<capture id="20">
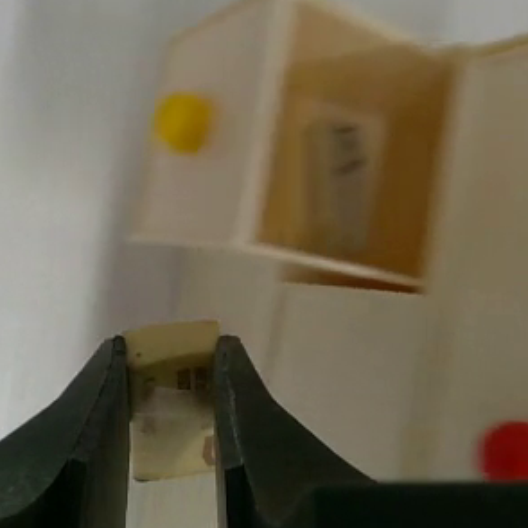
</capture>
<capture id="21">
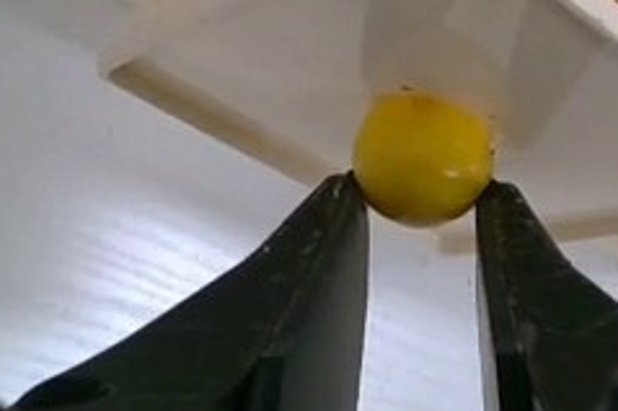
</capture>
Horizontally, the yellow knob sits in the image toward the right.
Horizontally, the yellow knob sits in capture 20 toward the left.
